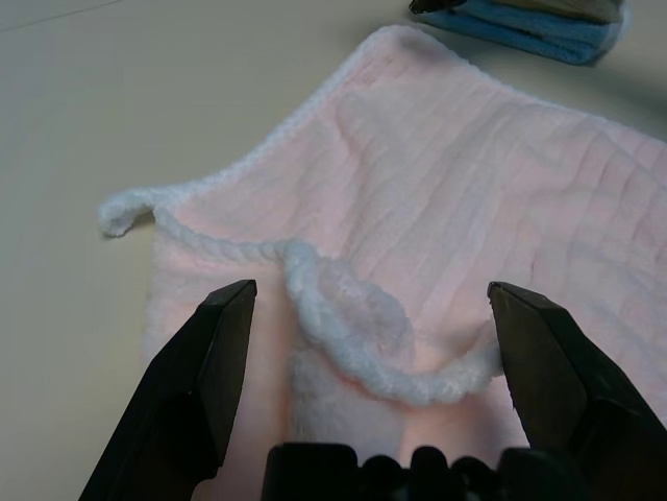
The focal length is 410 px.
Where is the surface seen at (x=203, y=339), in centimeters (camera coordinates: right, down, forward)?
(-2.6, 1.7, 8.4)

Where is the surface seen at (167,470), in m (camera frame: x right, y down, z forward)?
(-0.028, 0.036, 0.070)

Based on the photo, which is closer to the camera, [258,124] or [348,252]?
[348,252]

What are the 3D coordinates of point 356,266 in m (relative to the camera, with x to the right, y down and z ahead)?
(0.010, 0.004, 0.173)

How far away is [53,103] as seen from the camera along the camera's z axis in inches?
10.14

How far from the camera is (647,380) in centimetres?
15.4

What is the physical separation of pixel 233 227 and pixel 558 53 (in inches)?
12.48

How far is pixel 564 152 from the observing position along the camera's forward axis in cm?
24.9

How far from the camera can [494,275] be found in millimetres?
183

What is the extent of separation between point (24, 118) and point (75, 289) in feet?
0.482

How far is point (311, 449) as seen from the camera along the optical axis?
2.40 inches

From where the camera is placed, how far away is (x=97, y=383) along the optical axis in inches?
5.58

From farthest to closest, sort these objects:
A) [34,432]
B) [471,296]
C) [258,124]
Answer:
[258,124], [471,296], [34,432]

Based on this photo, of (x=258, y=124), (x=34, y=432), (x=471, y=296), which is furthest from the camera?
(x=258, y=124)

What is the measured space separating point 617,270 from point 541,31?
9.64 inches

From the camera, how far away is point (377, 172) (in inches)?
8.45

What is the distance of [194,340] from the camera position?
8.3 cm

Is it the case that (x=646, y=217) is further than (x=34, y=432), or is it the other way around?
(x=646, y=217)

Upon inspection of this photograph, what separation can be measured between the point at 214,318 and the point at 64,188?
166 mm

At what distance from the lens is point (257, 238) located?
0.595 feet

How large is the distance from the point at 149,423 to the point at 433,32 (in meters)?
0.402

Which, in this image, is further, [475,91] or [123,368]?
[475,91]
